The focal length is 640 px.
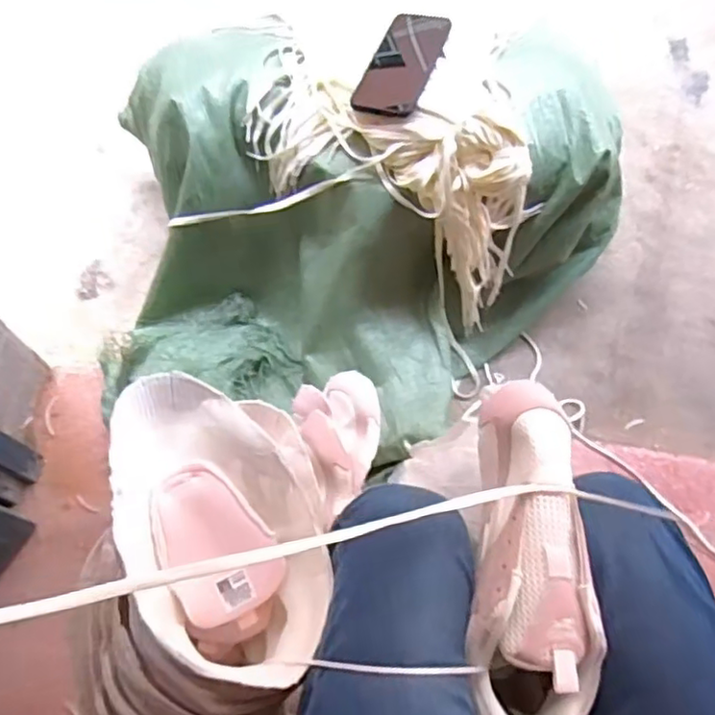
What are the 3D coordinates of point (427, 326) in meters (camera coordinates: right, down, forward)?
(0.101, -0.045, 0.924)

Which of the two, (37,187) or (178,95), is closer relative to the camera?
(178,95)

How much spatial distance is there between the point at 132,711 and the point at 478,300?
2.269 feet

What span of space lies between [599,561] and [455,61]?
0.63 meters

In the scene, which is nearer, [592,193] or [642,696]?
[642,696]

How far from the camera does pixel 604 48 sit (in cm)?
140.1

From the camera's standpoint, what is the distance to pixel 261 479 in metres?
0.50

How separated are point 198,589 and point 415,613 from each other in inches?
6.95

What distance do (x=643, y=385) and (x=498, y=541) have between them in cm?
66.9

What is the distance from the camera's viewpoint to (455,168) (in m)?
0.78

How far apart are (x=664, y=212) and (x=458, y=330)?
498mm

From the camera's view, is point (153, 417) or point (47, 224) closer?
point (153, 417)

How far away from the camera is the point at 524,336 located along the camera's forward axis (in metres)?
1.02

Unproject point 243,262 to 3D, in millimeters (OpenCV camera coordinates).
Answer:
(-168, -139, 940)

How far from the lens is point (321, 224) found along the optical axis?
87.7cm

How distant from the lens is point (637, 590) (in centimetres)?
43.8

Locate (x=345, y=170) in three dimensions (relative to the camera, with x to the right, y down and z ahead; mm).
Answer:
(-15, -237, 810)

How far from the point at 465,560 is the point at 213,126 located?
648 mm

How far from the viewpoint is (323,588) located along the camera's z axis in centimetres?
48.1

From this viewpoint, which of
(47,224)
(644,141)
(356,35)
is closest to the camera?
(356,35)

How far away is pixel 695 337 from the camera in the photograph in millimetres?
1034

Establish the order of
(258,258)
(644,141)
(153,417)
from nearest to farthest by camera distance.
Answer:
(153,417) → (258,258) → (644,141)

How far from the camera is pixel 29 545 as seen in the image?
85.4 cm
